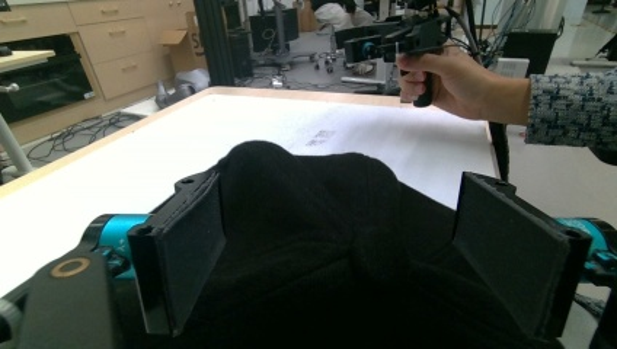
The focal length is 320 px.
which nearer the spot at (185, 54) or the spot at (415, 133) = The spot at (415, 133).
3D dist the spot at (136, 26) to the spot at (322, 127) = 2.8 m.
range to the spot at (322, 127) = 0.5 m.
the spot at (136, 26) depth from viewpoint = 2.6 m.
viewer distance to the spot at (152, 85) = 2.8 m.
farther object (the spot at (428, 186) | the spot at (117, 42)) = The spot at (117, 42).
